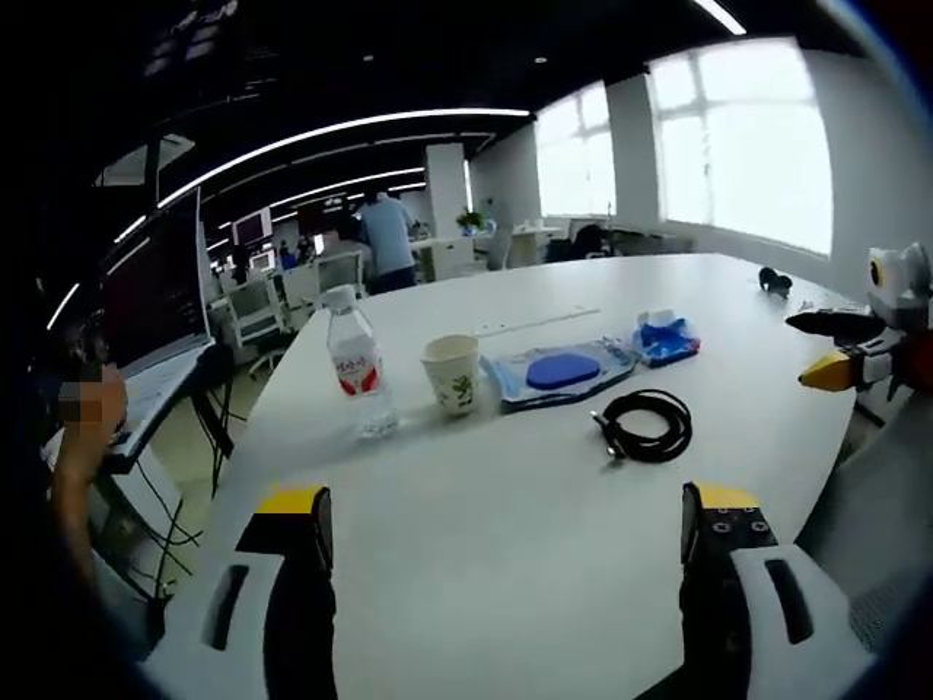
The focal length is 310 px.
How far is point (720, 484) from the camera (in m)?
0.218
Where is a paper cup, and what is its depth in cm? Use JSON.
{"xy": [455, 371], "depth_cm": 34.0}
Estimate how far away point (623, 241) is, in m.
2.681
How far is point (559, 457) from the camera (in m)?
0.293
